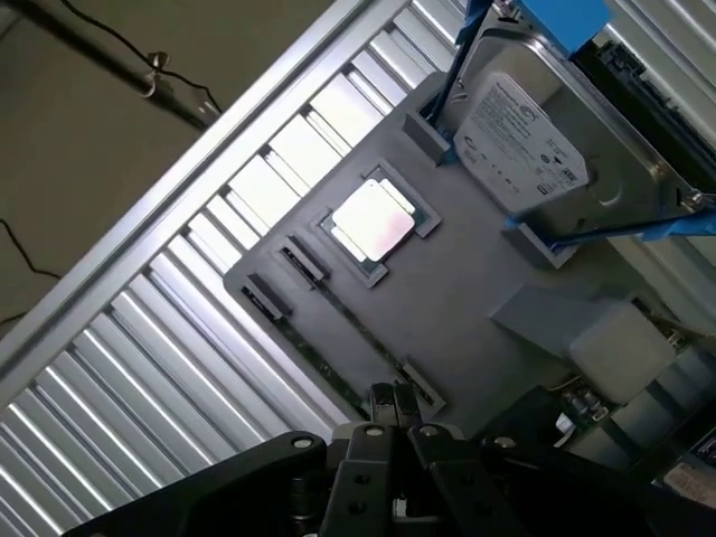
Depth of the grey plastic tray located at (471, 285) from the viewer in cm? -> 29.0 centimeters.
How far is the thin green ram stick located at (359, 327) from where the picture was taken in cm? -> 29.5 centimeters.
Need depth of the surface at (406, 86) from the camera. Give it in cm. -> 29.7 centimeters.
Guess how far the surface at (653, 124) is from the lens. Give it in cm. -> 14.0 centimeters.
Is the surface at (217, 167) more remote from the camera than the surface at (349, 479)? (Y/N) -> Y.
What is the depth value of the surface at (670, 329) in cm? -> 21.4 centimeters.
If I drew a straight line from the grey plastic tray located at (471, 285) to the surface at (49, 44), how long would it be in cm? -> 137.2 centimeters.
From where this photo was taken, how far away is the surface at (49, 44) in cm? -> 114.4 centimeters.
